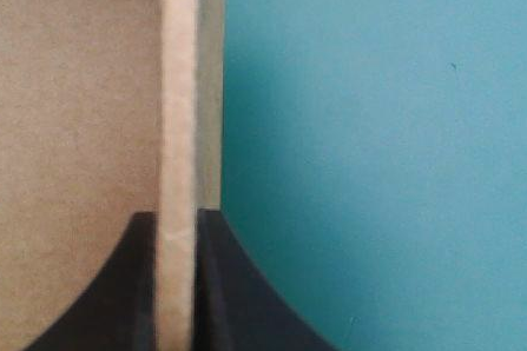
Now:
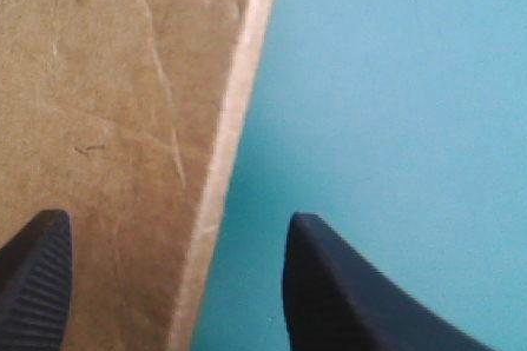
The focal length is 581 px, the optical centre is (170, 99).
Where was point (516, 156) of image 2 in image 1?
out of view
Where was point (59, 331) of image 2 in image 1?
on the gripper
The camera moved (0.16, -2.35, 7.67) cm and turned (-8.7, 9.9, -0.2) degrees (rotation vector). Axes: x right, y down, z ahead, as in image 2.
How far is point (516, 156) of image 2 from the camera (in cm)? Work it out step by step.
In image 1: out of view, so can't triangulate
Estimated depth ~ 20.1 cm
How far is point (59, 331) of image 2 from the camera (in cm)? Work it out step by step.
In image 1: it moves with the camera, so can't triangulate
Estimated depth ~ 11.3 cm
